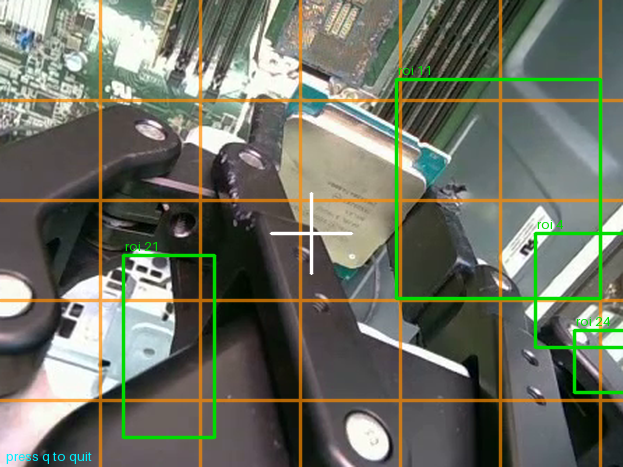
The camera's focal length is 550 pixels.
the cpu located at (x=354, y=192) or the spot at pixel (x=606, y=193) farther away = The spot at pixel (x=606, y=193)
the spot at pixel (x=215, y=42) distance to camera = 287 millimetres
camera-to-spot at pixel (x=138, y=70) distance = 297 millimetres
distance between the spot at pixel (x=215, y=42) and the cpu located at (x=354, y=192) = 179 millimetres
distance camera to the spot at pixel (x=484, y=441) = 80 millimetres
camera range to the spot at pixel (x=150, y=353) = 308 millimetres
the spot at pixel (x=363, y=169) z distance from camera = 141 millimetres
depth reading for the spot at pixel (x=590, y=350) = 114 millimetres
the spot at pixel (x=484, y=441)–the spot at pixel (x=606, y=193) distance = 151 millimetres
